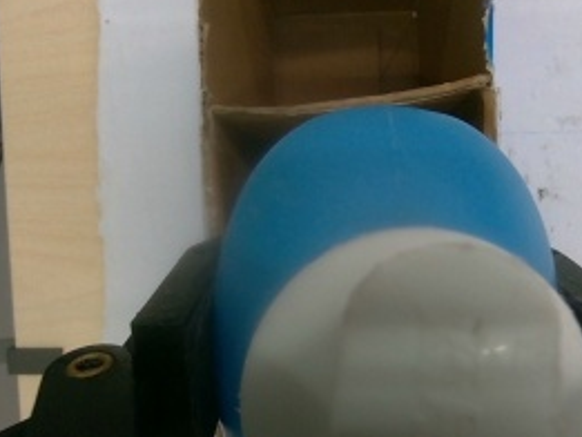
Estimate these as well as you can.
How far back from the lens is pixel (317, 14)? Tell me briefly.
Pixel (317, 14) appears at a camera distance of 325 millimetres.
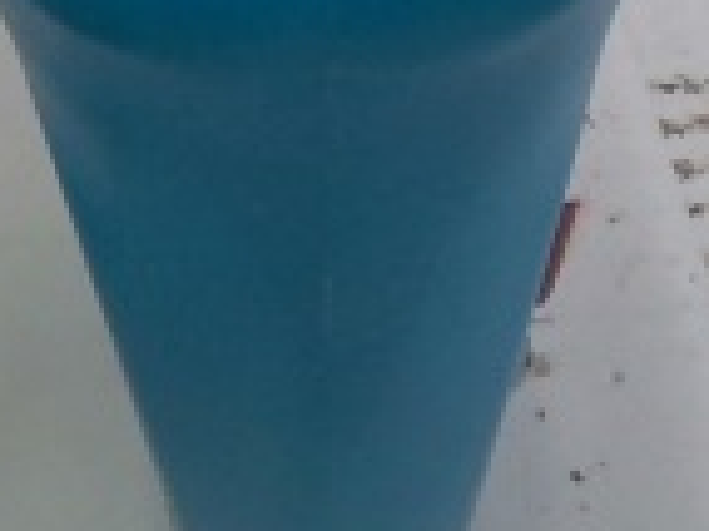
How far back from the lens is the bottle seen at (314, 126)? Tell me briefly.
The bottle seen at (314, 126) appears at a camera distance of 61 millimetres.
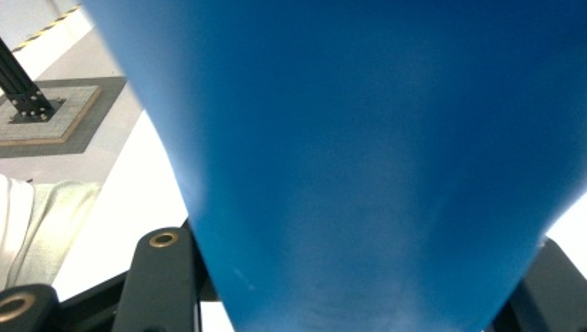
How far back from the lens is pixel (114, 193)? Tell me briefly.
Pixel (114, 193) appears at a camera distance of 207 millimetres.
